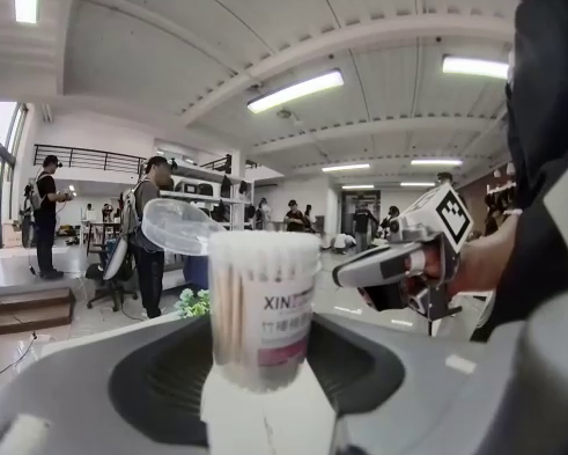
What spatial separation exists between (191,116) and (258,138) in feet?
5.354

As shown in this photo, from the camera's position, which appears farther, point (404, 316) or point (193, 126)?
point (193, 126)

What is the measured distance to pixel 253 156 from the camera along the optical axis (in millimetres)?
4293

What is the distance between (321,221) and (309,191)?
43.48 inches

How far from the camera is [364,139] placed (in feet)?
11.474

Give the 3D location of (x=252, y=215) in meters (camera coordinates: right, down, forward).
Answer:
(-0.642, -0.244, 3.570)

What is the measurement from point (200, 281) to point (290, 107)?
112.44 inches

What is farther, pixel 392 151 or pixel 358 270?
pixel 392 151

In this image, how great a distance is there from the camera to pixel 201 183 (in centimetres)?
251.8

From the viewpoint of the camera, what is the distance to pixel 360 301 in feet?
7.881

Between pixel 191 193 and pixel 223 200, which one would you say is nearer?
pixel 191 193

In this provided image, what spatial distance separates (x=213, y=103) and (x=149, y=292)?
2.515 metres

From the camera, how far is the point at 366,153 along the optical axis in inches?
168.86

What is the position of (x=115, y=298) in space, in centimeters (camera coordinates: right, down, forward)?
(-196.0, 84.9, 138.7)

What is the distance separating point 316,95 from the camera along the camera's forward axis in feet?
7.174

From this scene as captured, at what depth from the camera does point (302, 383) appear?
0.314m

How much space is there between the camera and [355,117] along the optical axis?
2.705m
